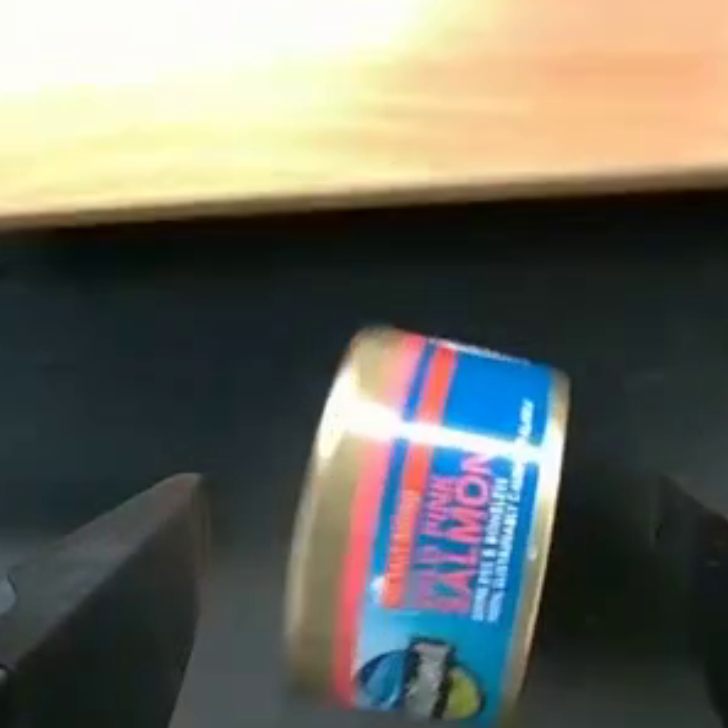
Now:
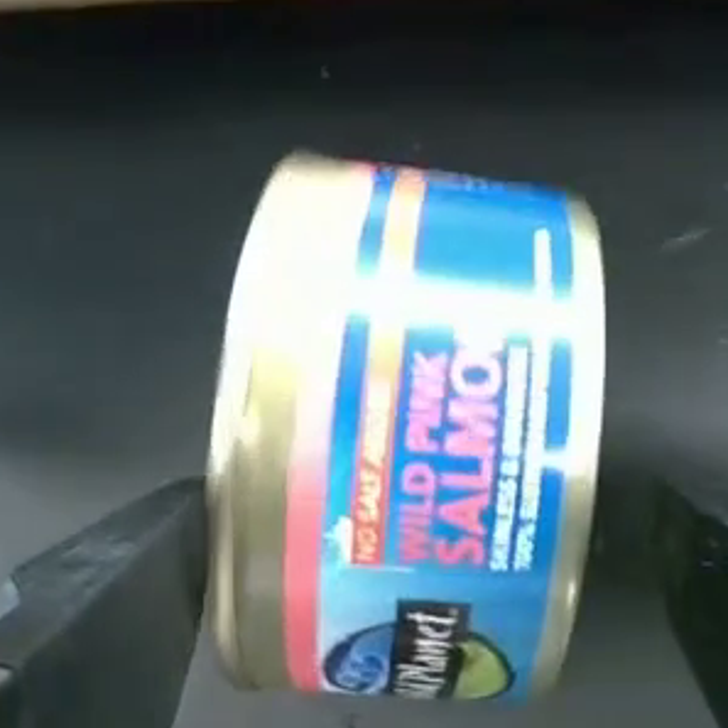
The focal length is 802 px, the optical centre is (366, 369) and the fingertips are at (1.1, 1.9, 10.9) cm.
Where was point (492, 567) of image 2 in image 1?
[473, 618]
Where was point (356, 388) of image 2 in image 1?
[395, 492]
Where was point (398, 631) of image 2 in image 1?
[407, 657]
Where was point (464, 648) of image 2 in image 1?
[451, 675]
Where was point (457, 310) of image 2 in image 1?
[466, 445]
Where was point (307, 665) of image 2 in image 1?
[341, 680]
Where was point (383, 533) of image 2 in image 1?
[404, 588]
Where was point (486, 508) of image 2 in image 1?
[472, 578]
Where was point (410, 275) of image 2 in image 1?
[438, 420]
